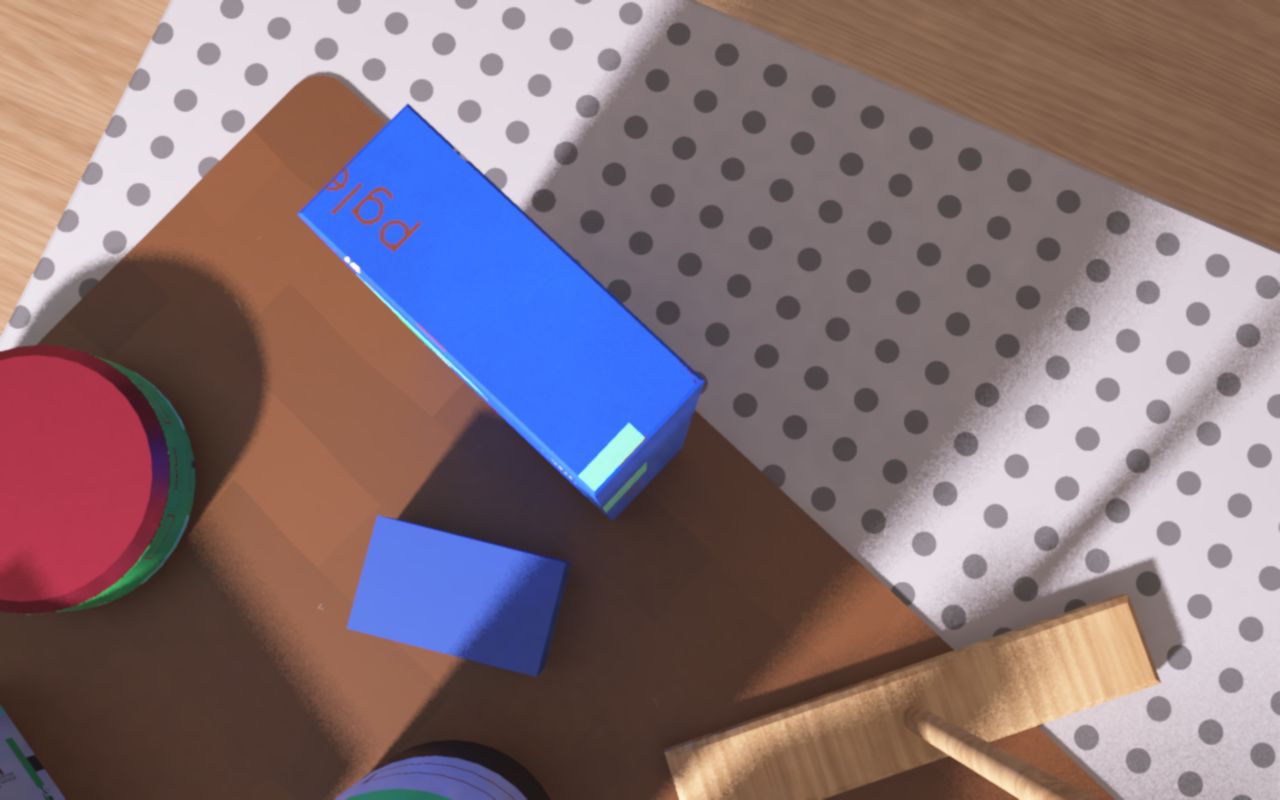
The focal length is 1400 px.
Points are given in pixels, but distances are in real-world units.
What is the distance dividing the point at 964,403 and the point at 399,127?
246 millimetres

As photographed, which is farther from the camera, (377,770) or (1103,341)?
(1103,341)

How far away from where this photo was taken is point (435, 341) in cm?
29.9

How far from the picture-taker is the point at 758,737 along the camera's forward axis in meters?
0.452

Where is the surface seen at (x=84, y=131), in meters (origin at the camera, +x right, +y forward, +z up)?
(-0.541, 1.369, 0.262)

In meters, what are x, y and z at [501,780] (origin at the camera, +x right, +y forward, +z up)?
(-0.041, 0.418, -0.113)

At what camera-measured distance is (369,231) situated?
0.988ft

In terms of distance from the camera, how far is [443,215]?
30.2 cm

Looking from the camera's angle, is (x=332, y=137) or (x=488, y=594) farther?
(x=332, y=137)

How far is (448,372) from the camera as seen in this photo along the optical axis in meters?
0.478

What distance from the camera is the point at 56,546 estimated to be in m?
0.436

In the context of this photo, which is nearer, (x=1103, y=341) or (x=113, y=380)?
(x=113, y=380)

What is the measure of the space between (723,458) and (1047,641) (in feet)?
0.396

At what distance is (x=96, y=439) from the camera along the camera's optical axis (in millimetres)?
440

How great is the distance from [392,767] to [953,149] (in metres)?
0.277

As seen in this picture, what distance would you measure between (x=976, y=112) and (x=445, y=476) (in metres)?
1.026

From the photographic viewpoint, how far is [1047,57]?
4.517ft
